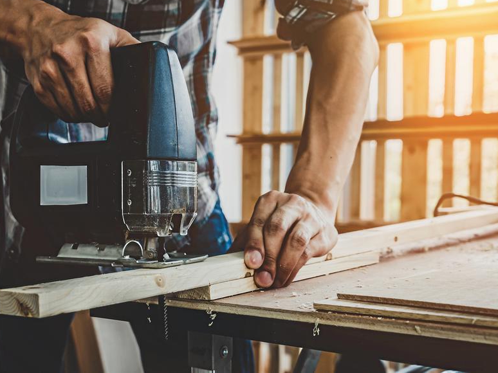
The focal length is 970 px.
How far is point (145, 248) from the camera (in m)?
0.964
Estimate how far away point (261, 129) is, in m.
3.203
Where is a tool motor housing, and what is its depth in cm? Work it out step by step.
Position in the image: (114, 161)
Edges: (20, 223), (188, 100)
Span in pixels = √((188 - 20)² + (223 - 100)²) = 208 px
Physical span ≈ 20.7 cm
Distance from the camera = focal length · physical span / span in pixels = 970 · 20.7 / 208 = 96.5 cm
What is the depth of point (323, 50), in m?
1.274
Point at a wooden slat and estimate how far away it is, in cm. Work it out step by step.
Position in the image: (302, 274)
Edges: (173, 295), (378, 256)
Span in pixels = √((378 - 173)² + (295 - 256)²) = 209 px
Physical span ≈ 23.2 cm
Distance from the camera = focal length · physical span / span in pixels = 970 · 23.2 / 209 = 107.7 cm
